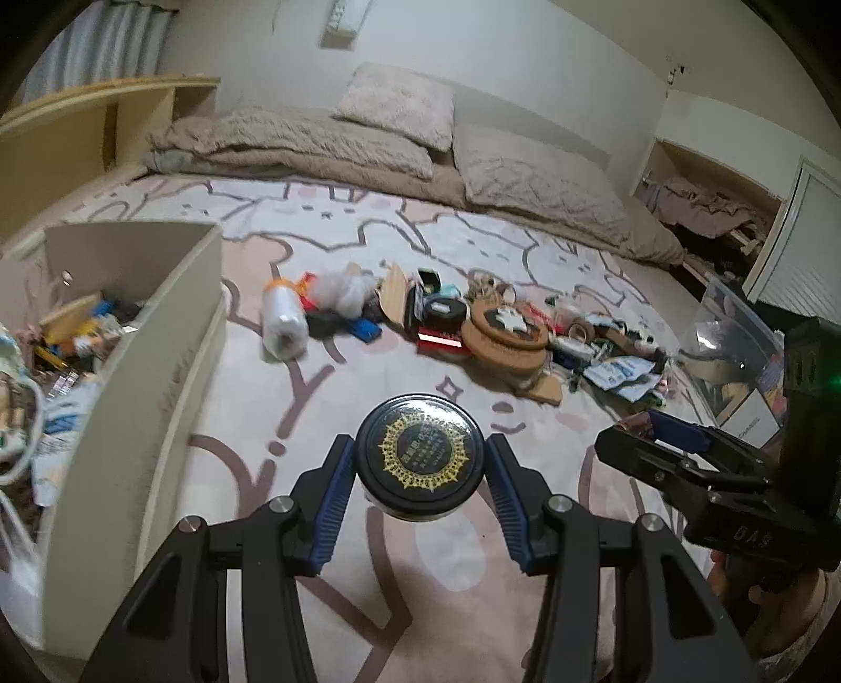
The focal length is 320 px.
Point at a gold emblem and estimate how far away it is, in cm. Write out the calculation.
Location: (410, 480)
Edge pixels: (383, 440), (461, 467)
Apparent size = √((461 - 383)² + (467 - 440)²) = 83 px
Real size ≈ 2.9 cm
Depth = focal length · real size / apparent size = 320 · 2.9 / 83 = 11.2 cm
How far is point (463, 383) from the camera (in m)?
0.32
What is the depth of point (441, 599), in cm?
16.1
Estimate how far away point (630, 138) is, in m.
1.03
